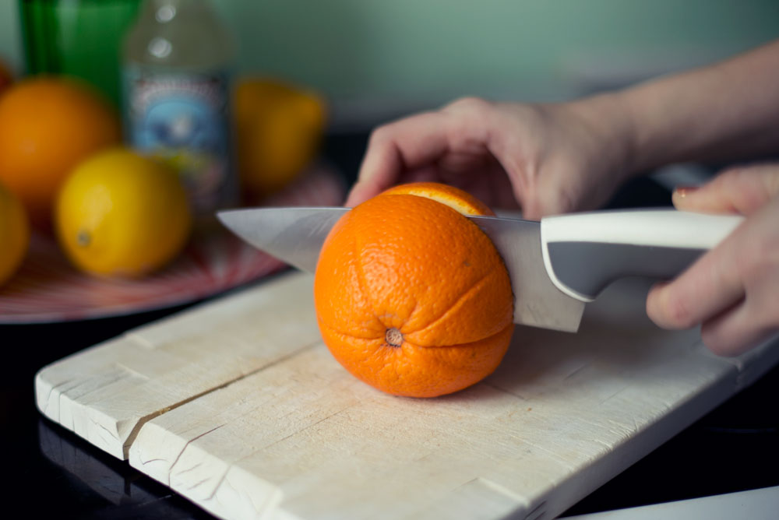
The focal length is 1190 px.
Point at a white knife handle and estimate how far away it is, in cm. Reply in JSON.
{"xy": [626, 245], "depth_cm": 44.6}
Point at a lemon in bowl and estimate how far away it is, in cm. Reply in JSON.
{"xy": [121, 214], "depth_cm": 61.0}
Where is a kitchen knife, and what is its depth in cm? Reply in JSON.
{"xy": [529, 250], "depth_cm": 46.9}
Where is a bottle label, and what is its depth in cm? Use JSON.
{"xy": [184, 129], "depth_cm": 67.6}
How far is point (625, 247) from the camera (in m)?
0.447
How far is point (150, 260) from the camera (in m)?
0.628
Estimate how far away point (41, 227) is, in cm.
68.9
